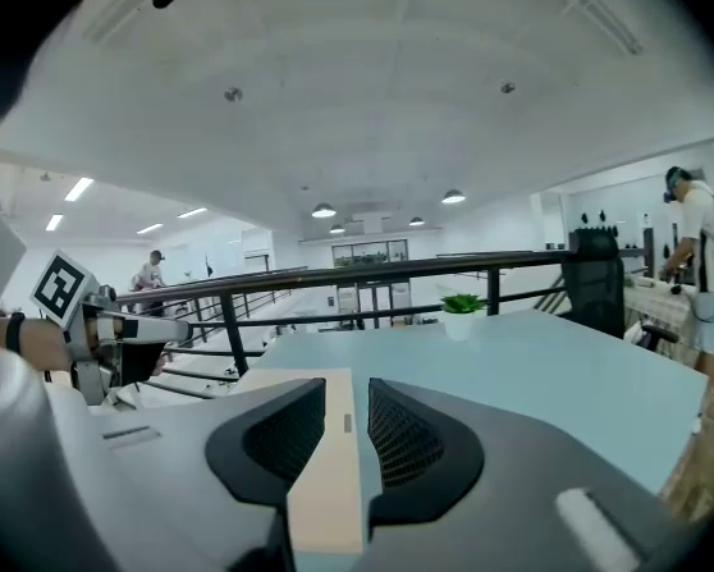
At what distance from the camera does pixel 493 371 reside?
0.402 meters

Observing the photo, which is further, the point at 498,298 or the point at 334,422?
the point at 498,298

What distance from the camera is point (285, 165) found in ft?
11.801

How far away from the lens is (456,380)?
15.75 inches

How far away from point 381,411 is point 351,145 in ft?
14.130

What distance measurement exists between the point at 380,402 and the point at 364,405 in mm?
317

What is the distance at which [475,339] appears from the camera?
0.584 m

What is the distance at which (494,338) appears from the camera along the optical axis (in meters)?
0.569

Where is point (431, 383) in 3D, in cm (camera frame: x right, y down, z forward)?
(17.4, 22.3, 40.5)

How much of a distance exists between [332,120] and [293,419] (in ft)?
12.740

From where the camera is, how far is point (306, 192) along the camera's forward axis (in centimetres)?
474.3

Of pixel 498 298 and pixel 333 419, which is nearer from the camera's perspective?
pixel 333 419

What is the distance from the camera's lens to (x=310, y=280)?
0.860 metres

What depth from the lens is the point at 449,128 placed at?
9.374ft

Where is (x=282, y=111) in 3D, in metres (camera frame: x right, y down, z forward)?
(-1.135, -2.752, 2.287)

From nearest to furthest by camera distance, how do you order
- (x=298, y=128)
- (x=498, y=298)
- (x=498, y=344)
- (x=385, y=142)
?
(x=498, y=344) → (x=498, y=298) → (x=298, y=128) → (x=385, y=142)

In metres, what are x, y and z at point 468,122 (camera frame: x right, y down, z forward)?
(2.088, -2.970, 2.634)

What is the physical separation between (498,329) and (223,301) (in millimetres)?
1256

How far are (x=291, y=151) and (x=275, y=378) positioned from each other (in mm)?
4203

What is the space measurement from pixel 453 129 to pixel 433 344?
4.195 meters

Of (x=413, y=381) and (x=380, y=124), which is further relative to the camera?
(x=380, y=124)

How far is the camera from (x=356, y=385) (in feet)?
1.384

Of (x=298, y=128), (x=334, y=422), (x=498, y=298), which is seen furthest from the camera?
(x=298, y=128)
